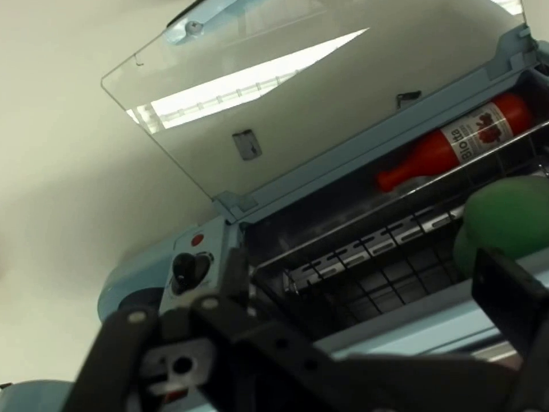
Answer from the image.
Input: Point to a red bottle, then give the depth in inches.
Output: x=453, y=140, 11.9 inches
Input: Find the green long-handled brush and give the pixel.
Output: No green long-handled brush in view
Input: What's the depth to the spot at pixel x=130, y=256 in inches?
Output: 17.0 inches
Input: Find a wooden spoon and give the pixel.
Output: Can't see any wooden spoon
